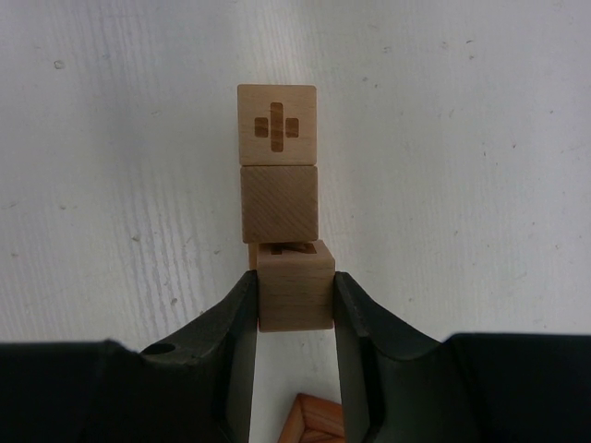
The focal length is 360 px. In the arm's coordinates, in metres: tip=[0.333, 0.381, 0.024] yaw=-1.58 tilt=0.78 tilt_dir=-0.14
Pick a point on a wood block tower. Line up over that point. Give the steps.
Wood block tower: at (292, 262)
Spot straight below the gripper: (299, 270)
Gap right in the image ≈ -0.005 m
Gap up in the image ≈ 0.007 m
Image right, in the arm's axes = (cos(yaw), sin(yaw)) = (cos(-1.58), sin(-1.58)) = (-0.009, -1.000)
Image up, in the arm's axes = (-sin(yaw), cos(yaw)) = (1.000, -0.009)
Move = gap right * image right + gap up * image up = -0.005 * (-0.009, -1.000) + 0.007 * (1.000, -0.009) = (0.007, 0.005) m
Target = tip + move = (0.333, 0.381) + (0.007, 0.005) = (0.340, 0.386) m
Distance to move = sqrt(0.007^2 + 0.005^2) = 0.009 m
Lined up before moving (within 0.02 m)? 0.009 < 0.02, so yes
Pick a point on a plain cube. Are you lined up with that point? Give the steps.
Plain cube: at (280, 194)
Spot straight below the gripper: (299, 270)
Gap right in the image ≈ -0.008 m
Gap up in the image ≈ 0.031 m
Image right, in the arm's axes = (cos(yaw), sin(yaw)) = (cos(-1.58), sin(-1.58)) = (-0.009, -1.000)
Image up, in the arm's axes = (-sin(yaw), cos(yaw)) = (1.000, -0.009)
Move = gap right * image right + gap up * image up = -0.008 * (-0.009, -1.000) + 0.031 * (1.000, -0.009) = (0.031, 0.008) m
Target = tip + move = (0.333, 0.381) + (0.031, 0.008) = (0.364, 0.389) m
Distance to move = sqrt(0.031^2 + 0.008^2) = 0.032 m
Lined up (within 0.02 m)? 0.032 >= 0.02, so no
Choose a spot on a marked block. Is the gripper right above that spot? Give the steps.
Marked block: at (275, 113)
Spot straight below the gripper: (299, 270)
Gap right in the image ≈ -0.011 m
Gap up in the image ≈ 0.062 m
Image right, in the arm's axes = (cos(yaw), sin(yaw)) = (cos(-1.58), sin(-1.58)) = (-0.009, -1.000)
Image up, in the arm's axes = (-sin(yaw), cos(yaw)) = (1.000, -0.009)
Move = gap right * image right + gap up * image up = -0.011 * (-0.009, -1.000) + 0.062 * (1.000, -0.009) = (0.062, 0.010) m
Target = tip + move = (0.333, 0.381) + (0.062, 0.010) = (0.395, 0.391) m
Distance to move = sqrt(0.062^2 + 0.010^2) = 0.063 m
Lined up (within 0.02 m)? 0.063 >= 0.02, so no
